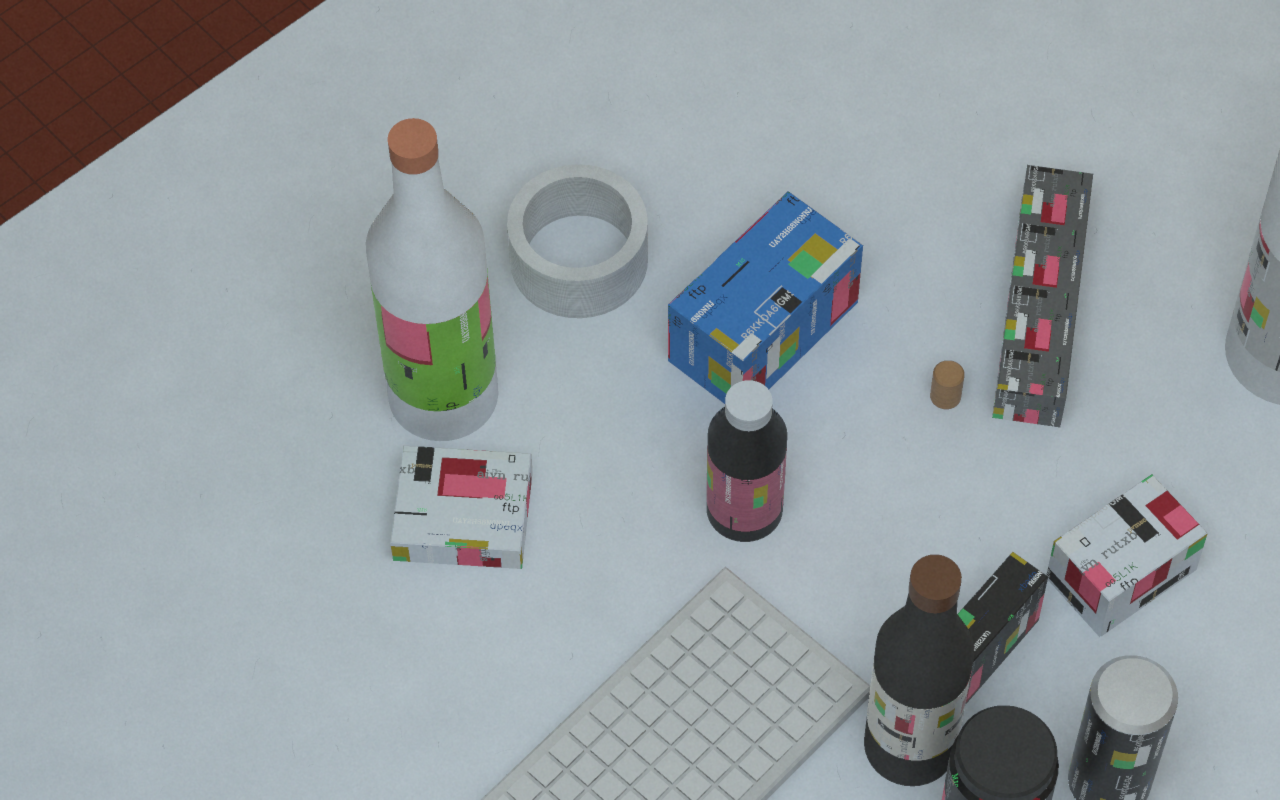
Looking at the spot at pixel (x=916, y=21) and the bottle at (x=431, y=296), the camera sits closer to the bottle at (x=431, y=296).
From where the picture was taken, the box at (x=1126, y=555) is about 204 centimeters away.
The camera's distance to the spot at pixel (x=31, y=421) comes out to 216 centimeters.
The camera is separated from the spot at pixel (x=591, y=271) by 216 centimeters.
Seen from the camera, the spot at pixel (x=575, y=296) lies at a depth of 218 centimeters.
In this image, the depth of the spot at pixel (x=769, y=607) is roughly 207 centimeters.
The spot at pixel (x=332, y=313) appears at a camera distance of 220 centimeters.
